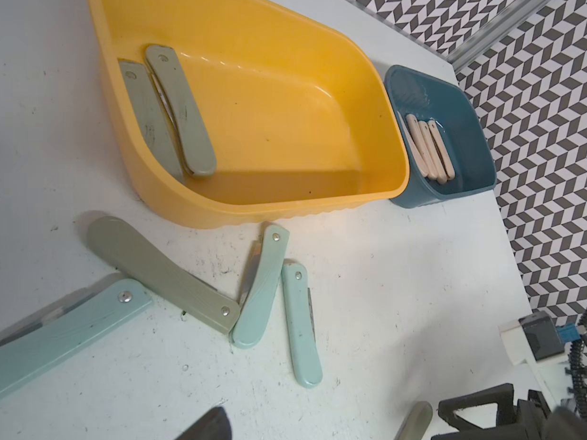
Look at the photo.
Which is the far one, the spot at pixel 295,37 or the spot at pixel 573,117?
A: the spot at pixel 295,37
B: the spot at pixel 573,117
B
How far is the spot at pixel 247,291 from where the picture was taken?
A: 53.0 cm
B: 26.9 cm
B
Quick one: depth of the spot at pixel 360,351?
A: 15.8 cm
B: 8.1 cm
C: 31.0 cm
C
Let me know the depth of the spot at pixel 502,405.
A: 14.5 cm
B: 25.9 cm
B
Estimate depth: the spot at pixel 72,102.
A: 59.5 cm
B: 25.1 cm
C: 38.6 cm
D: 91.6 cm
B
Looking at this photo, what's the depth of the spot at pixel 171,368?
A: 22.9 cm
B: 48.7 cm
A
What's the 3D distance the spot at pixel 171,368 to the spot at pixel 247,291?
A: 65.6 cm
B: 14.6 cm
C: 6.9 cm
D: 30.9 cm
C
